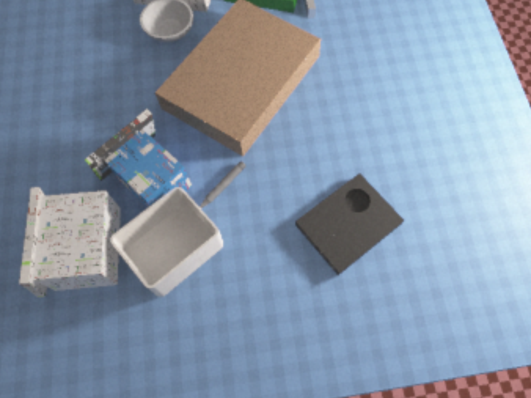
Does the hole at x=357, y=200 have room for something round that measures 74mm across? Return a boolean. False
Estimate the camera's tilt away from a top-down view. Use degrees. 23
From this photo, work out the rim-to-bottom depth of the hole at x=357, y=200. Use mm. 14
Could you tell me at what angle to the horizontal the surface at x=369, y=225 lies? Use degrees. 0
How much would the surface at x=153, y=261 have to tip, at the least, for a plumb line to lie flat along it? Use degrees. 90
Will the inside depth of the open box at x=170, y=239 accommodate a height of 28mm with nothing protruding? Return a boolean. True
